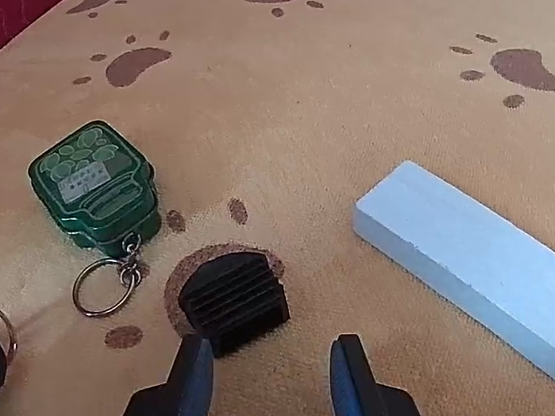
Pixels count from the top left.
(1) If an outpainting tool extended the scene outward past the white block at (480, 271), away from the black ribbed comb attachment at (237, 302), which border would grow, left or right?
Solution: right
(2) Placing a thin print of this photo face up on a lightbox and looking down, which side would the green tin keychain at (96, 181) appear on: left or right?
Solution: left
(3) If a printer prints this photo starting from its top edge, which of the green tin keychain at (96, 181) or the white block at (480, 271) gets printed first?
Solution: the green tin keychain
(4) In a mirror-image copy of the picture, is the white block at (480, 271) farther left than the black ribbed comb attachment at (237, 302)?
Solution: yes
